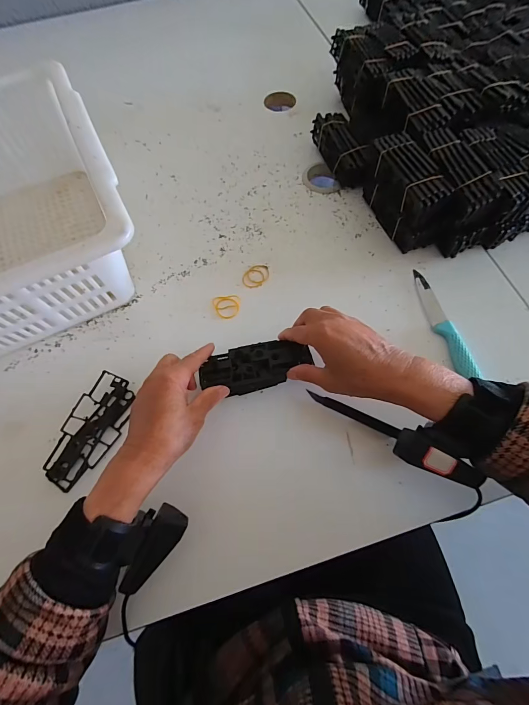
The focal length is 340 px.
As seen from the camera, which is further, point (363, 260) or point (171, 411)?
point (363, 260)

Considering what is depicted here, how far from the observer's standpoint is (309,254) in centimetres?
48.3

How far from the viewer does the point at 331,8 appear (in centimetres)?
83.1

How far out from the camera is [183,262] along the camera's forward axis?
19.17 inches

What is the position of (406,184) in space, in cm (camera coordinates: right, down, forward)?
(17.3, -20.4, 41.2)

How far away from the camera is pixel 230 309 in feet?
1.462

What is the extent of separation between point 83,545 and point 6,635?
0.208 feet

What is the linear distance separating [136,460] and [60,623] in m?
0.112

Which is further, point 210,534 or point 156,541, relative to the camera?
point 210,534

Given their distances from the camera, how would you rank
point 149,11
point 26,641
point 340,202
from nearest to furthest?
point 26,641, point 340,202, point 149,11

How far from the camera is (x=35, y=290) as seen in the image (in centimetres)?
35.4

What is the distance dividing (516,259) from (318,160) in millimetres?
331

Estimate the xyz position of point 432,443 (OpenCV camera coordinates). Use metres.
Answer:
(0.146, 0.079, 0.294)

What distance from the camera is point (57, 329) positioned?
1.426 feet

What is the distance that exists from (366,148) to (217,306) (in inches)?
12.56

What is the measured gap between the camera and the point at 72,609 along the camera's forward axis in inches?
9.22

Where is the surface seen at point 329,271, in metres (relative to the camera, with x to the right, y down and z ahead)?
(0.090, -0.112, 0.470)

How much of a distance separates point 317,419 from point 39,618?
291mm

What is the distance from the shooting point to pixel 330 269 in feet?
1.545

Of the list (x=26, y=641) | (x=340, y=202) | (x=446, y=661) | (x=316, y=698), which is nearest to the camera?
(x=26, y=641)

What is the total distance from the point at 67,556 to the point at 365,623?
0.322 m

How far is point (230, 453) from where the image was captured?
15.77 inches

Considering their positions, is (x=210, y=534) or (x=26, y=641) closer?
(x=26, y=641)
